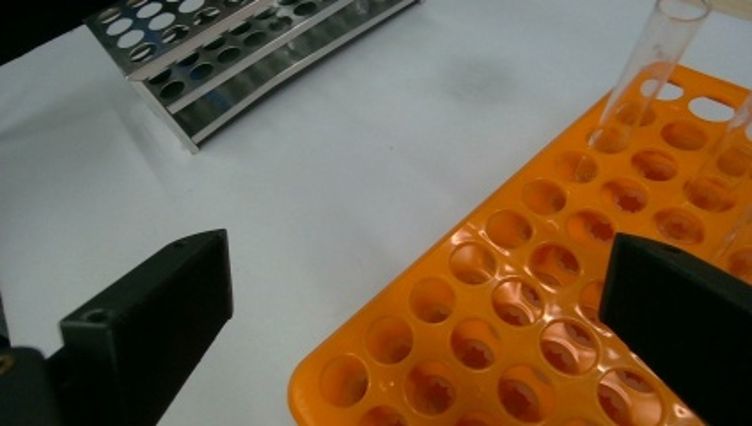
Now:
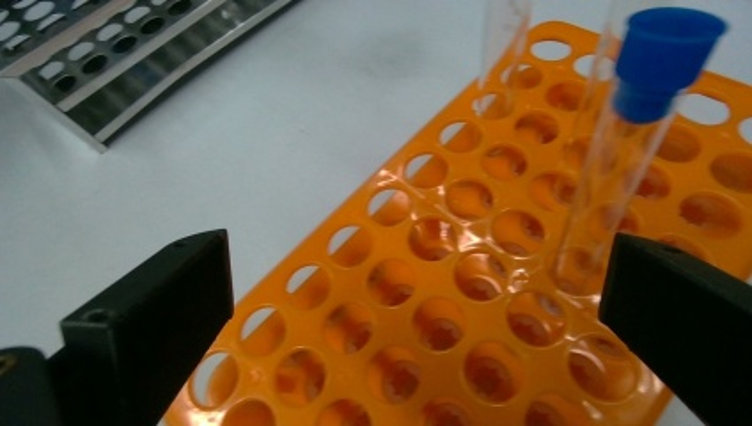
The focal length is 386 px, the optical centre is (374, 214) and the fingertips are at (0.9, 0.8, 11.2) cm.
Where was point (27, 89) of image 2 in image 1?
[147, 92]
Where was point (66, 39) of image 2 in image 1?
[184, 49]
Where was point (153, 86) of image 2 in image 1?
[246, 95]
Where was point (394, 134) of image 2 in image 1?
[484, 158]
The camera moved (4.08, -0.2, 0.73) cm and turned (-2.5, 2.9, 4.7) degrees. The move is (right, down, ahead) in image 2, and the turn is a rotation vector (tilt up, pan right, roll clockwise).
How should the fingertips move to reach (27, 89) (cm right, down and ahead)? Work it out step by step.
Same point in image 1: (147, 92)
Lens distortion: small
Without the rotation = (147, 92) rotated by (2.5, -2.9, -4.7) degrees = (106, 90)
Shift in x = 106 − 27 = 79 px
Pixels from centre = 106 − 374 = -268 px
Depth = (focal length × move right − pixels from centre × move ahead) ÷ shift = (386 × 4.08 − (-268) × 0.73) ÷ 79 = (1574.88 − (-195.64)) ÷ 79 = 1770.52 ÷ 79 = 22.4 cm
Right of the camera ≈ -20.3 cm
Down from the camera ≈ -7.3 cm
Offset = (right, down, depth) − fingertips = (-20.3, -7.3, 22.4) − (0.9, 0.8, 11.2) = (-21.2, -8.1, 11.2) cm
Is that point where the fingertips would close? no
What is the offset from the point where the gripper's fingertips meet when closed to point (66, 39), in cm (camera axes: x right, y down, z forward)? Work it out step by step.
Same point in image 1: (184, 49)
Lens distortion: small
Without the rotation = (184, 49) rotated by (2.5, -2.9, -4.7) degrees = (141, 42)
Shift in x = 141 − 66 = 75 px
Pixels from centre = 141 − 374 = -233 px
Depth = (focal length × move right − pixels from centre × move ahead) ÷ shift = (386 × 4.08 − (-233) × 0.73) ÷ 75 = (1574.88 − (-170.09)) ÷ 75 = 1744.97 ÷ 75 = 23.3 cm
Right of the camera ≈ -18.8 cm
Down from the camera ≈ -10.6 cm
Offset = (right, down, depth) − fingertips = (-18.8, -10.6, 23.3) − (0.9, 0.8, 11.2) = (-19.7, -11.4, 12.1) cm
Is that point where the fingertips would close? no
